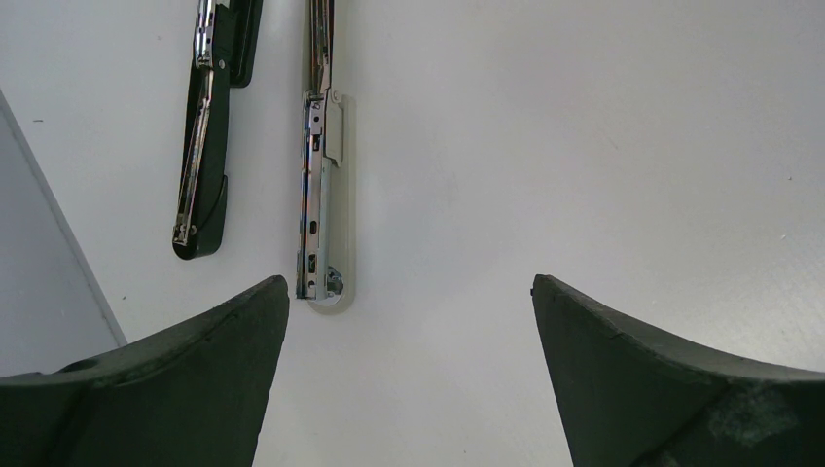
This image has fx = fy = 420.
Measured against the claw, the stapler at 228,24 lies left.
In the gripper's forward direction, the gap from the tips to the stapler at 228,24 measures 8.8 inches.
